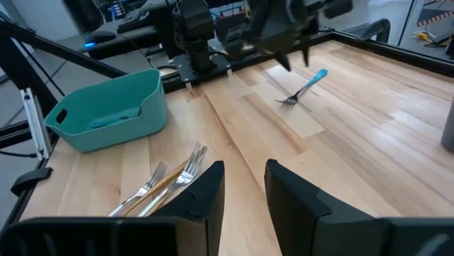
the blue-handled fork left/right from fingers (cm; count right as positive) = 11.1
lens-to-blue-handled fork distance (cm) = 43.0
